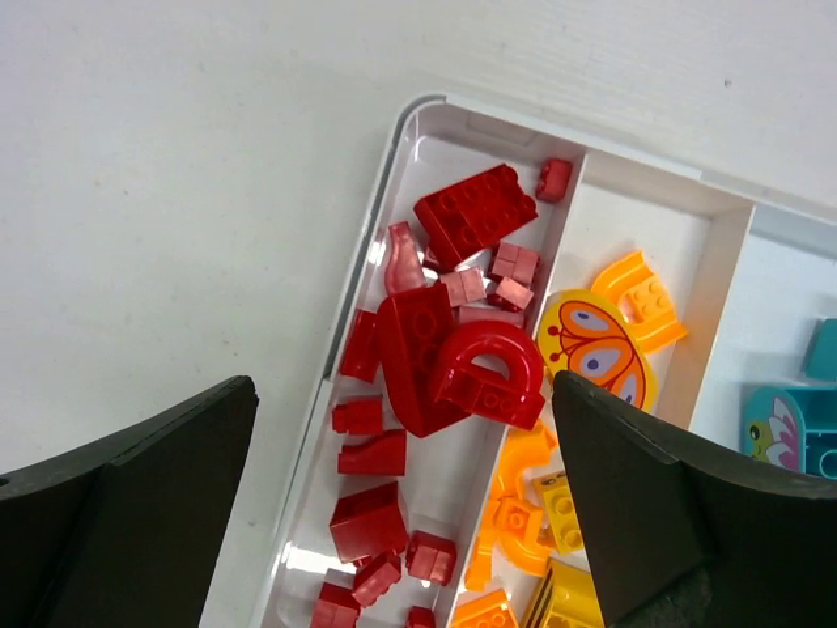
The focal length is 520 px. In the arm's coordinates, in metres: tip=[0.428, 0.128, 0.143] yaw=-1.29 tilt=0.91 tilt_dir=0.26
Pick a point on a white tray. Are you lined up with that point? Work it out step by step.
White tray: pixel (722, 251)
Going straight down, the gripper lands at: (406, 369)
Offset right in the picture ≈ 0.150 m
Offset up in the picture ≈ 0.052 m
Picture right, in the arm's axes = (cos(yaw), sin(yaw)) = (cos(-1.29), sin(-1.29)) = (0.277, -0.961)
Picture up, in the arm's axes = (-sin(yaw), cos(yaw)) = (0.961, 0.277)
Move = offset right × picture right + offset up × picture up = 0.150 × (0.277, -0.961) + 0.052 × (0.961, 0.277) = (0.092, -0.130) m
Target = tip + move = (0.428, 0.128) + (0.092, -0.130) = (0.520, -0.002) m
Length of the move = √(0.092² + (-0.130)²) = 0.159 m
Lined up (within 0.02 m)? 0.159 ≥ 0.02, so no
